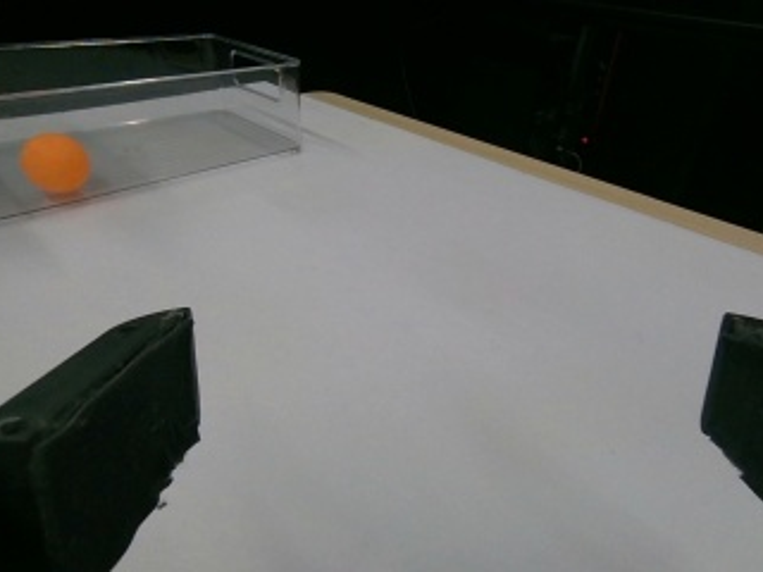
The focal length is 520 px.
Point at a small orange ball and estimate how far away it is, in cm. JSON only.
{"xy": [56, 165], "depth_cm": 34.2}
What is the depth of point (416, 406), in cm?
22.5
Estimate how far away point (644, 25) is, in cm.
96.0
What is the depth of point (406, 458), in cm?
20.2
